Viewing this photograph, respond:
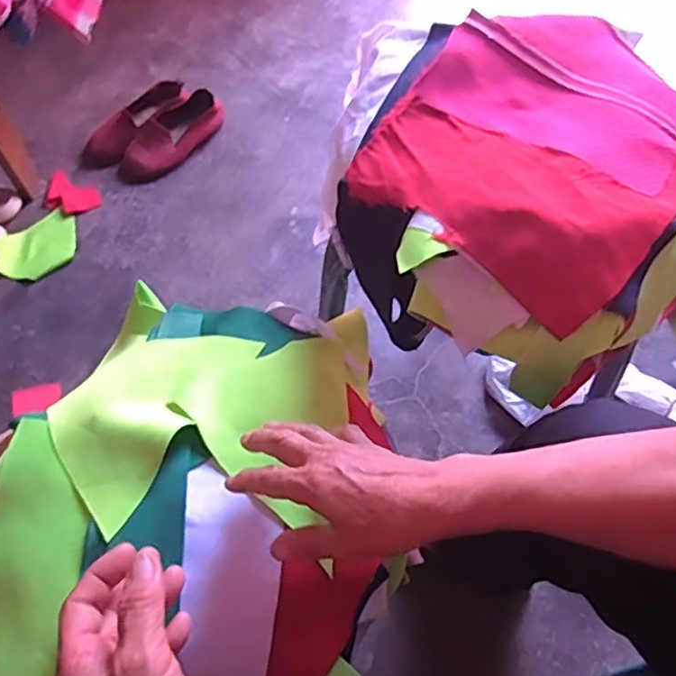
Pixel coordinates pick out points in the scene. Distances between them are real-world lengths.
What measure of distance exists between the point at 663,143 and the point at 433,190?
0.215 metres

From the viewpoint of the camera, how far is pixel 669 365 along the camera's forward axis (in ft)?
3.002

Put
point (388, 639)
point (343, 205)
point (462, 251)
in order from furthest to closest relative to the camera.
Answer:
point (388, 639) → point (343, 205) → point (462, 251)

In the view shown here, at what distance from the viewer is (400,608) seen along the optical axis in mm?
709

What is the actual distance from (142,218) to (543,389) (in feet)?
2.539

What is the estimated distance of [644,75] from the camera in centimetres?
56.8

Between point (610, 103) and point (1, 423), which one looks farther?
point (1, 423)

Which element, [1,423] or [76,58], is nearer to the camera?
[1,423]

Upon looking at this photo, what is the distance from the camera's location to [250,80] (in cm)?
123.8

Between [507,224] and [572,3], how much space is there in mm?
1507

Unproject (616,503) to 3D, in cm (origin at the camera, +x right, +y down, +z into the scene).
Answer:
(14.7, 8.7, 33.6)

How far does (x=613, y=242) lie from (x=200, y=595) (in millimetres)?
382

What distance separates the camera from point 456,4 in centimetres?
161.6

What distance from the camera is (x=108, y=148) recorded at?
1.086 meters

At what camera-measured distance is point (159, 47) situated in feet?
4.277

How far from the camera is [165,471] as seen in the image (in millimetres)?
474

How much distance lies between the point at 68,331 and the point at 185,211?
28.5 cm

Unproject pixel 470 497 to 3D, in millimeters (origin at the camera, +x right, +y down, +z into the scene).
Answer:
(73, 88, 352)

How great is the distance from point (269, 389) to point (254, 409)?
0.96 inches

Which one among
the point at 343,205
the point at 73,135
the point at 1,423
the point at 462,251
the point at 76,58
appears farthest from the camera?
the point at 76,58

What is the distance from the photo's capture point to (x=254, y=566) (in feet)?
1.462

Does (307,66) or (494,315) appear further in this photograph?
(307,66)

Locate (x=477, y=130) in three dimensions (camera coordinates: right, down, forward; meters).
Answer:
(0.114, -0.170, 0.523)
